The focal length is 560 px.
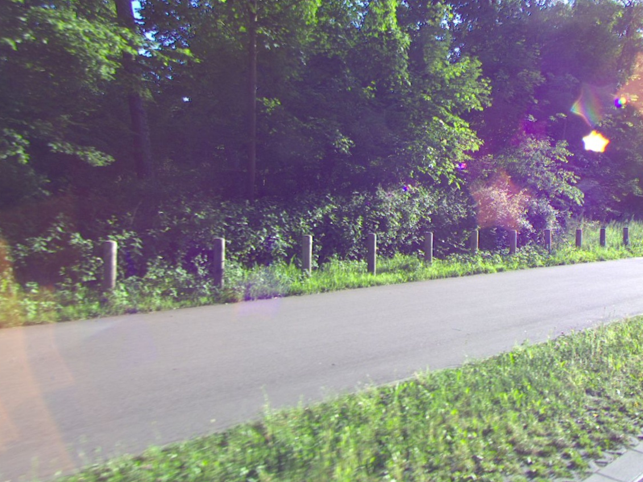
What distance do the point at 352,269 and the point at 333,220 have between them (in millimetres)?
1247

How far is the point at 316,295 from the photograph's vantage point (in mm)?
8894

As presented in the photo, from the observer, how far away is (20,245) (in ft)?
27.1

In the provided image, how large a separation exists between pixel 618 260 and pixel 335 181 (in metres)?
8.13

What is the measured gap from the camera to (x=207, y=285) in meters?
8.32

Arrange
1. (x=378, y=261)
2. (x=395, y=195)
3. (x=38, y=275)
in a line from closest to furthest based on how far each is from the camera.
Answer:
(x=38, y=275), (x=378, y=261), (x=395, y=195)

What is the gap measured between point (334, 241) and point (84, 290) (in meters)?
5.02

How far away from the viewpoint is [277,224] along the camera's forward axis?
34.2 feet

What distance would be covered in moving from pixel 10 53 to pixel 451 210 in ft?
31.9

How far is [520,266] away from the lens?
13191 millimetres

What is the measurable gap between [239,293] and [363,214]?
3.99 metres

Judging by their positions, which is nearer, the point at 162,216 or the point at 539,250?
the point at 162,216

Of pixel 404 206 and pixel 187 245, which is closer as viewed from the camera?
pixel 187 245

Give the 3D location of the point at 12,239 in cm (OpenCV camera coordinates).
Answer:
(-435, -3, 813)

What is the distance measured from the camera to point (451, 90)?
1385 cm

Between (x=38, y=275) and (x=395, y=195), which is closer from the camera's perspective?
(x=38, y=275)

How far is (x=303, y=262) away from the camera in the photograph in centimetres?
974

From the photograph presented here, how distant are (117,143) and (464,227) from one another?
10.4 m

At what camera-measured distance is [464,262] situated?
12312mm

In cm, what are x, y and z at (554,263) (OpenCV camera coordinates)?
(588, 54, 1409)

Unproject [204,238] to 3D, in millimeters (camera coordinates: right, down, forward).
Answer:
(-1954, -48, 9532)

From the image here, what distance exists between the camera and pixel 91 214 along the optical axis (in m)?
9.19

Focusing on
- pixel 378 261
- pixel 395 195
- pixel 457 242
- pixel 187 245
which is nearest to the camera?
pixel 187 245
